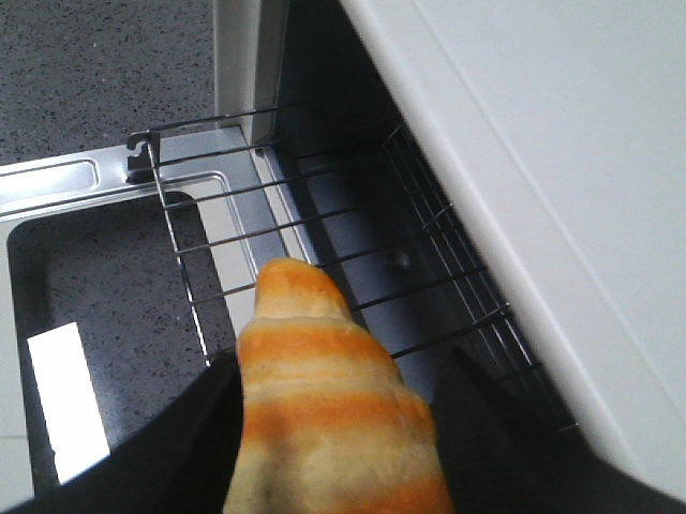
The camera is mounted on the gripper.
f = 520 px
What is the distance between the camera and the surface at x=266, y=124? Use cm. 27.3
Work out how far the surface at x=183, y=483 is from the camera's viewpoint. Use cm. 7.3
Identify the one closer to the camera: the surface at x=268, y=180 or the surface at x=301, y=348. surface at x=301, y=348
